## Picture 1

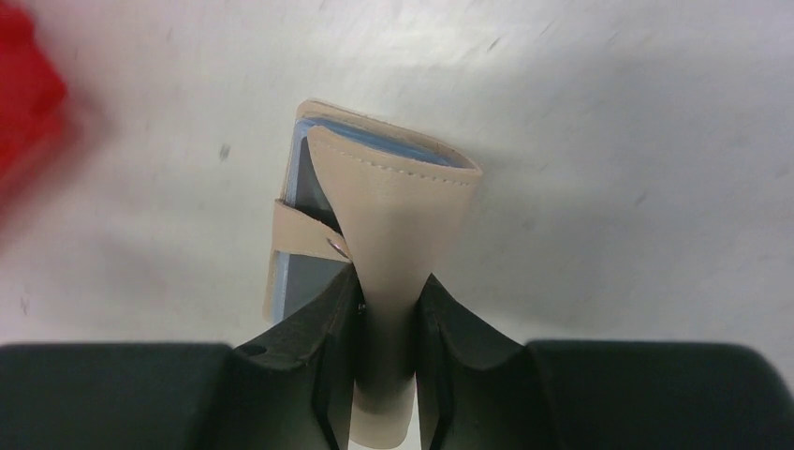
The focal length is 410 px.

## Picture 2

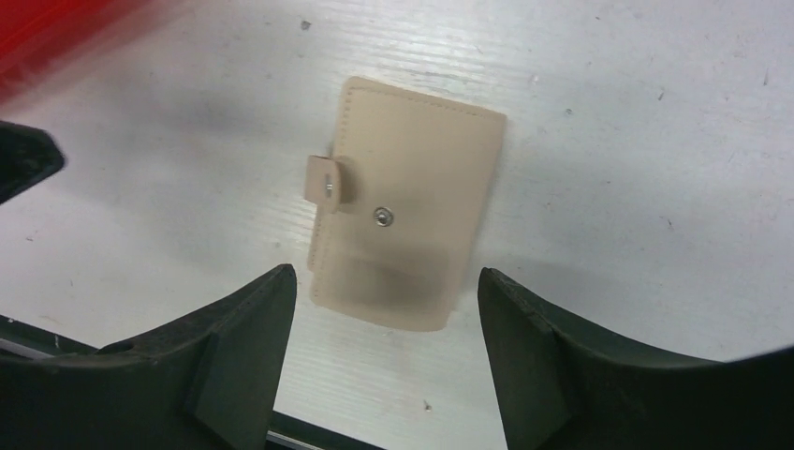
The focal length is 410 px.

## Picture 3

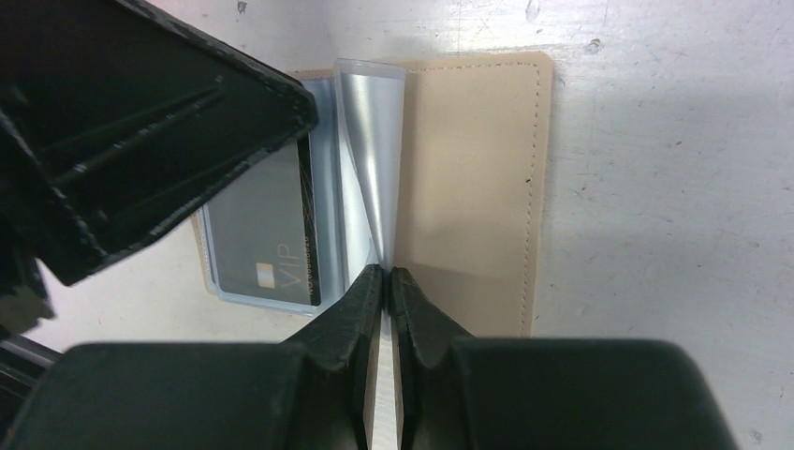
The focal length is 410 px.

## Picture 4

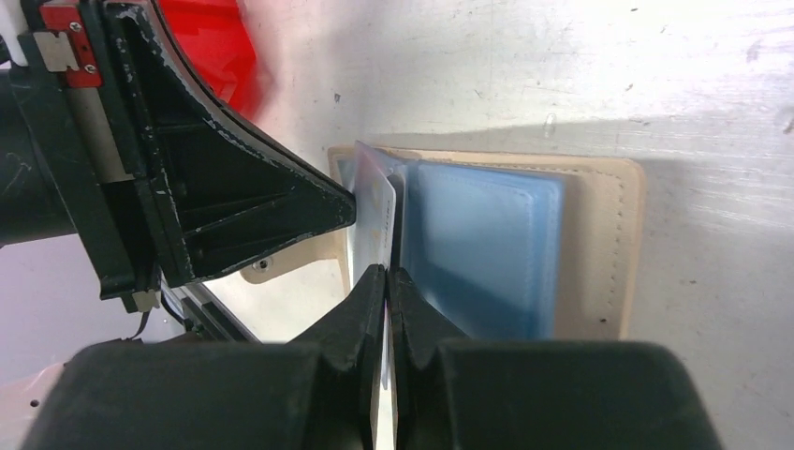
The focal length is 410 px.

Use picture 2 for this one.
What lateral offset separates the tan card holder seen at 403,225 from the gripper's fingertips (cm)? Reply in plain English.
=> Approximately 0.8 cm right.
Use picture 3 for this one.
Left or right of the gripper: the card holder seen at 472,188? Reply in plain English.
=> My answer: right.
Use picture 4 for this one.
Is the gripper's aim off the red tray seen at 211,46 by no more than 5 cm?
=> No
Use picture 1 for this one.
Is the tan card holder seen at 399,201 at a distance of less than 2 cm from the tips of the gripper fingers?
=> No
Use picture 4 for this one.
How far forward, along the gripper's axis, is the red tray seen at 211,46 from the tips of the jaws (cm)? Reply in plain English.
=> About 14.7 cm along the axis.
